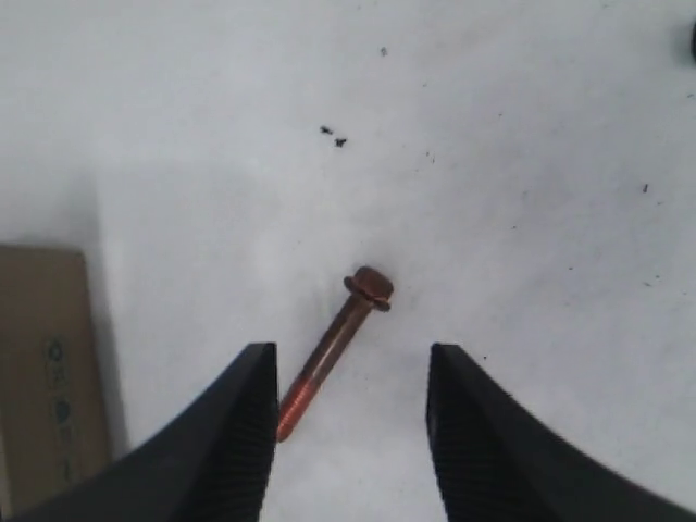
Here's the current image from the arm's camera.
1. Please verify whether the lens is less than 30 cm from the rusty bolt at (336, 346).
yes
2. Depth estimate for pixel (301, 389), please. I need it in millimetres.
210
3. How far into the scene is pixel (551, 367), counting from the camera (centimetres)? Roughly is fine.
20
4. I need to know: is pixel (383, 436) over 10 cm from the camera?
yes
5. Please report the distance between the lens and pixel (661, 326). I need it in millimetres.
192
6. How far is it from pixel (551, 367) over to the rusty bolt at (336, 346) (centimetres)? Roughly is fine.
8
